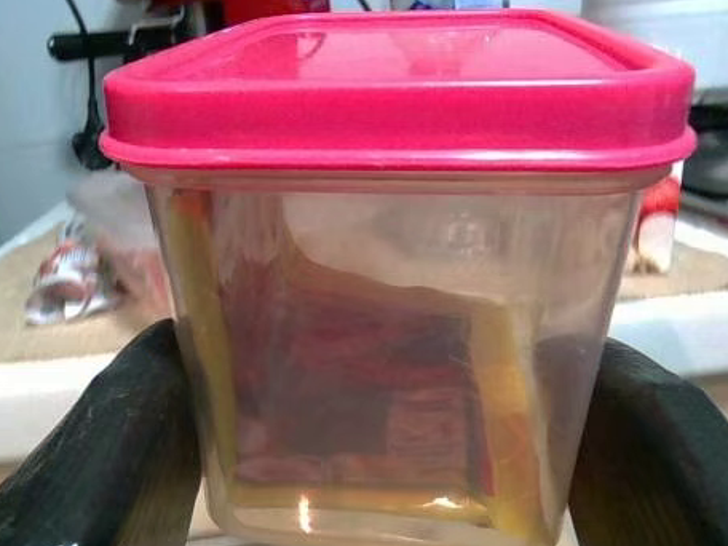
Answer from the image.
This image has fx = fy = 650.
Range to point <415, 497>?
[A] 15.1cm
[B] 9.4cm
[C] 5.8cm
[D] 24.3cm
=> [B] 9.4cm
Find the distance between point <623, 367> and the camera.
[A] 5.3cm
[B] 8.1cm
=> [B] 8.1cm
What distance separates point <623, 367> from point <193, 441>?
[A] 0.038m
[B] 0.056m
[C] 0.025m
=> [B] 0.056m
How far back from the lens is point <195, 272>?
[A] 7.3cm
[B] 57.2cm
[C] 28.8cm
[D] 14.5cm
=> [A] 7.3cm
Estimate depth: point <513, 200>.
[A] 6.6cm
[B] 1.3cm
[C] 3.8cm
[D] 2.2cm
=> [A] 6.6cm
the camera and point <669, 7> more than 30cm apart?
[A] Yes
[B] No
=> [A] Yes
